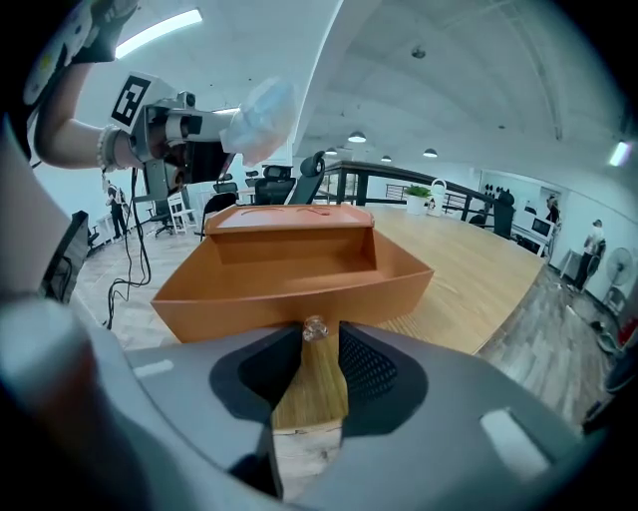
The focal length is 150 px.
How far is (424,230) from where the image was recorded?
47.5 cm

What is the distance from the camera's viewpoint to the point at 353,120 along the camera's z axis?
13.285 ft

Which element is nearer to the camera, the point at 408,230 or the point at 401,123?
the point at 408,230

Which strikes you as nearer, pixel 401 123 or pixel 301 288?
pixel 301 288

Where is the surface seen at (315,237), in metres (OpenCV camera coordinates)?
(-0.008, -0.018, 0.228)

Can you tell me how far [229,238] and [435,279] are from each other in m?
0.327

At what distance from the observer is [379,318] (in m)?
0.143

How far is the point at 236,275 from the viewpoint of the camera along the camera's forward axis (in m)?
0.196

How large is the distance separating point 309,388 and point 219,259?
0.684ft

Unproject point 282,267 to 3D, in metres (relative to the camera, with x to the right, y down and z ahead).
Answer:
(-0.056, 0.028, 0.219)

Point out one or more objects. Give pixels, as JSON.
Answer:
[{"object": "small clear knob", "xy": [315, 326]}]

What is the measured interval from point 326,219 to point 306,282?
108 millimetres

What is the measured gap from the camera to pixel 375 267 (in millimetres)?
227

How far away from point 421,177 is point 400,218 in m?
0.699

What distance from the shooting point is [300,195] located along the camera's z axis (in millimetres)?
1078

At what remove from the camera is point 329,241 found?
0.237m

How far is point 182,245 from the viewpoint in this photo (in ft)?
6.667

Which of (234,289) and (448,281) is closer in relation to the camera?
(234,289)
